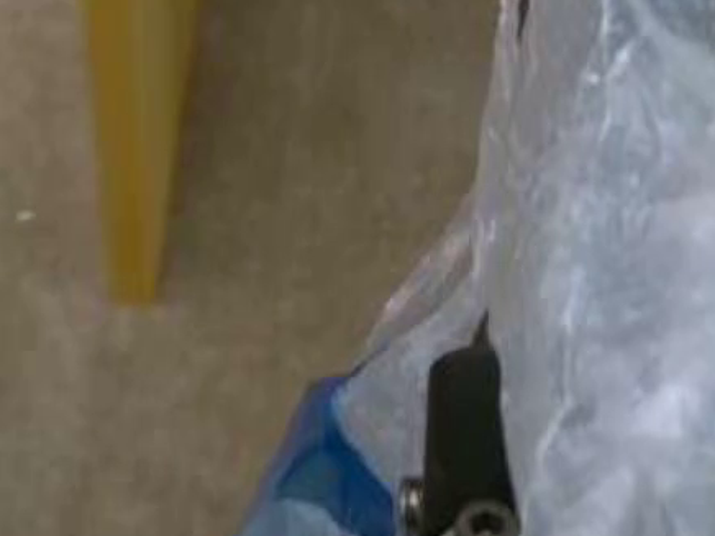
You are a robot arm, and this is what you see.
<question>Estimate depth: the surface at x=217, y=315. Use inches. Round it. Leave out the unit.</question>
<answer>21</answer>
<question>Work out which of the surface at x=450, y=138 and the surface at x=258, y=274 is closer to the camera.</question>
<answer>surface at x=258, y=274</answer>
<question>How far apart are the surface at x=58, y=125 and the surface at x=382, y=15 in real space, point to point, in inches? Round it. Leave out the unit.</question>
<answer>11</answer>
